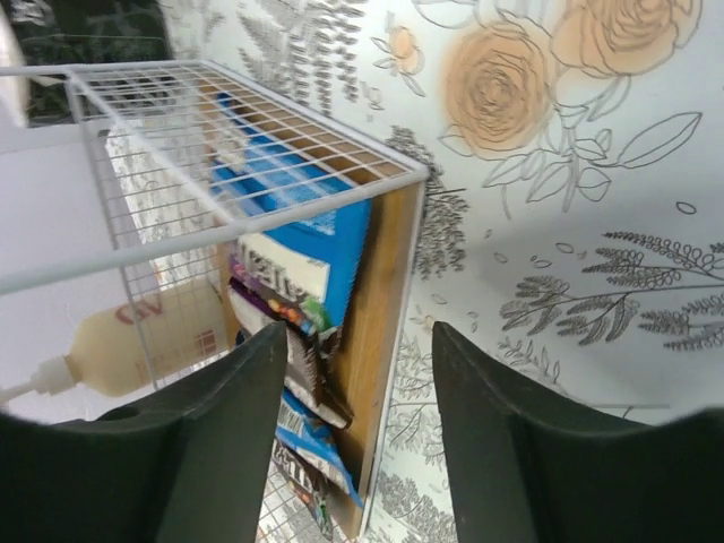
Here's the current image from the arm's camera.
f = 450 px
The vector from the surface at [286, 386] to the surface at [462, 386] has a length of 0.197 m.
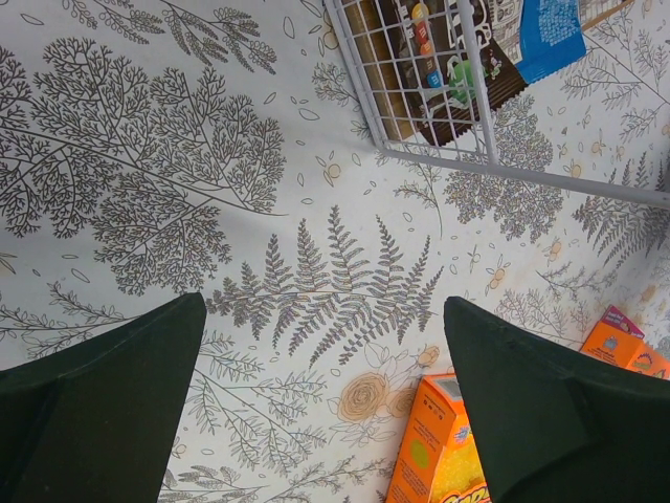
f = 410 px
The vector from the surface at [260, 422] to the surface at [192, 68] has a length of 0.199 m.
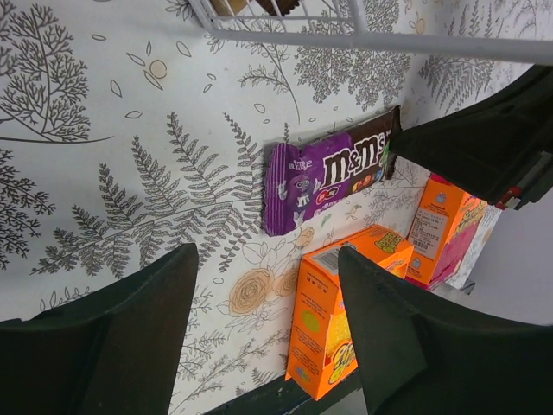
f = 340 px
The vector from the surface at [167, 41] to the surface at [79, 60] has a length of 0.035 m.
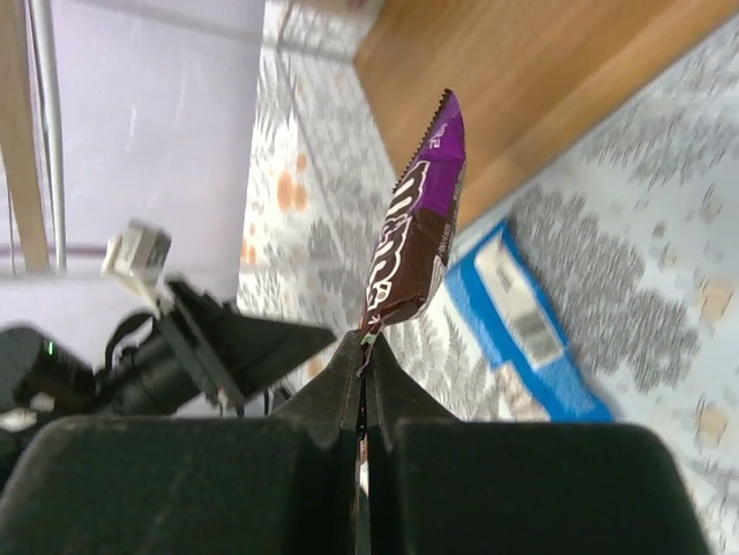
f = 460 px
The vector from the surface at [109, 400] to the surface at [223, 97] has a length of 0.430 m.
